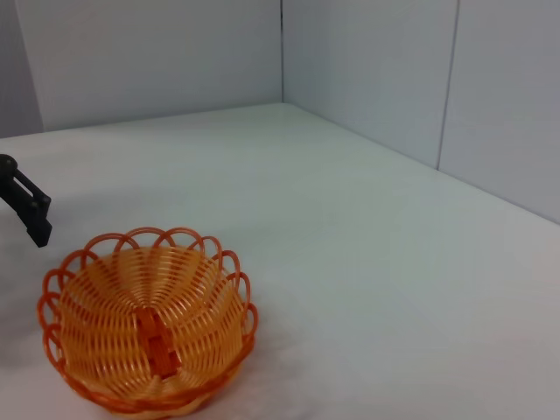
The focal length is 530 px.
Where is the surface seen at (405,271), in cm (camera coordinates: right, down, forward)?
(9.6, 4.8, 42.4)

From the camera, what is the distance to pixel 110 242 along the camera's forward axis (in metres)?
0.473

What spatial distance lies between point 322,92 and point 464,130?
29.3 cm

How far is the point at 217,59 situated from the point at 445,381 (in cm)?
67.3

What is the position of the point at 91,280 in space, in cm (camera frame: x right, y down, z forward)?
(-13.5, 4.8, 37.1)

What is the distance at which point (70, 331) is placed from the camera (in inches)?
12.62

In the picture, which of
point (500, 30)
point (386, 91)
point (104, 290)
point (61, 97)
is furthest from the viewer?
point (61, 97)

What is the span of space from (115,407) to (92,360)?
5.6cm

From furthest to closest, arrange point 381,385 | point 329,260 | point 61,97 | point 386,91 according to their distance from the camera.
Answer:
1. point 61,97
2. point 386,91
3. point 329,260
4. point 381,385

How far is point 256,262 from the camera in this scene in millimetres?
440

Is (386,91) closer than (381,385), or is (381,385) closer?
(381,385)

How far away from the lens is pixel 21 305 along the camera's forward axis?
38.9cm

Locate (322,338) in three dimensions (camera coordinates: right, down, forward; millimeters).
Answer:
(24, 84, 351)

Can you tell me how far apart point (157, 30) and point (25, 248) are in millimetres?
452

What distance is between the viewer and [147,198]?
1.837ft

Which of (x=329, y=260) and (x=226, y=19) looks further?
(x=226, y=19)

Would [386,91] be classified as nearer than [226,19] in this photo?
Yes

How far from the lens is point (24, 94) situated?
76.9 cm

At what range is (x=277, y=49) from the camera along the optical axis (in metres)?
0.894

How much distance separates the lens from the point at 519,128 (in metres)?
0.509

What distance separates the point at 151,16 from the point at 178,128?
0.549ft

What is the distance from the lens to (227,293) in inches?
13.73

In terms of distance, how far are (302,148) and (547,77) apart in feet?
1.027
